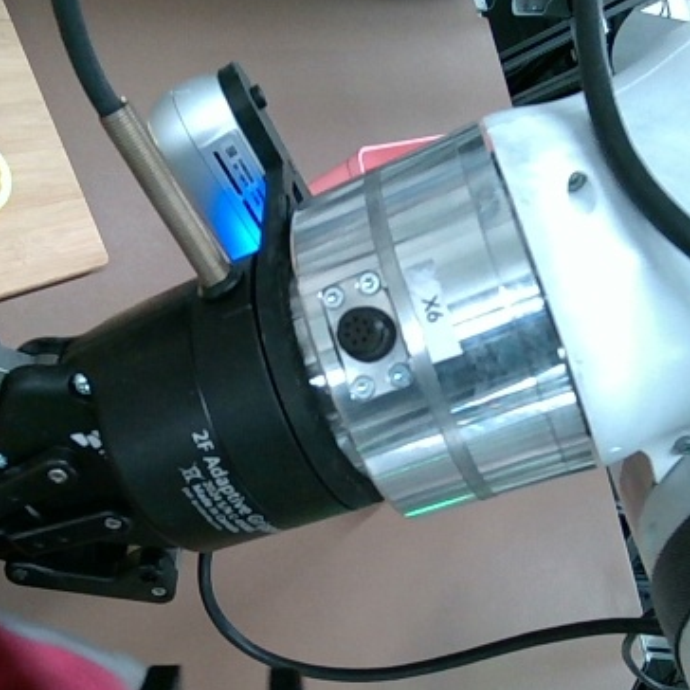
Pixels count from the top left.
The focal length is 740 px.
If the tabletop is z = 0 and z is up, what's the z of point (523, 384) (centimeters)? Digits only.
37.9

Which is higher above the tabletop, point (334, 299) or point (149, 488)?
point (334, 299)

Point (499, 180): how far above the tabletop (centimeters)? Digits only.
38.3

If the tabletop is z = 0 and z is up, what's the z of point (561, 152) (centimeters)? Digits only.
39.5

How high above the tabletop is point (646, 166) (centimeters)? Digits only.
41.3

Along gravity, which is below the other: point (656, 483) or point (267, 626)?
point (267, 626)

